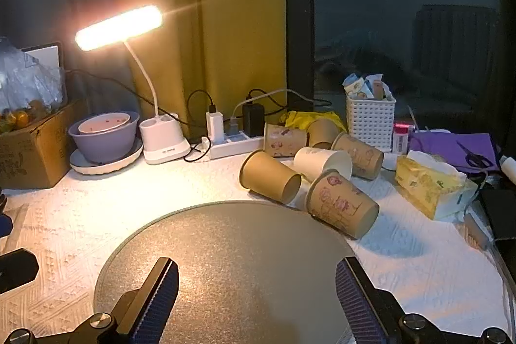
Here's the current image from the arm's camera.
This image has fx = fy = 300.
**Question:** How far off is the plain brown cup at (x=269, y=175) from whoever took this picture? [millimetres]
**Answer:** Close to 446 millimetres.

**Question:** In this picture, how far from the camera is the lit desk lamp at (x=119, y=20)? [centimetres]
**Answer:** 39.8 centimetres or so.

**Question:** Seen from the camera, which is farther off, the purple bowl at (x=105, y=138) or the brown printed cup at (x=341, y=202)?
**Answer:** My answer is the purple bowl.

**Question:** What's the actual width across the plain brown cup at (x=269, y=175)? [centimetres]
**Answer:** Roughly 6.1 centimetres.

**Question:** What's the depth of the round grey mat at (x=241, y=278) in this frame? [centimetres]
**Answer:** I'd estimate 32.6 centimetres.

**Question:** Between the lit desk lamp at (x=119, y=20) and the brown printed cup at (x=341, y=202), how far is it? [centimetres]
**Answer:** Just about 43.8 centimetres.

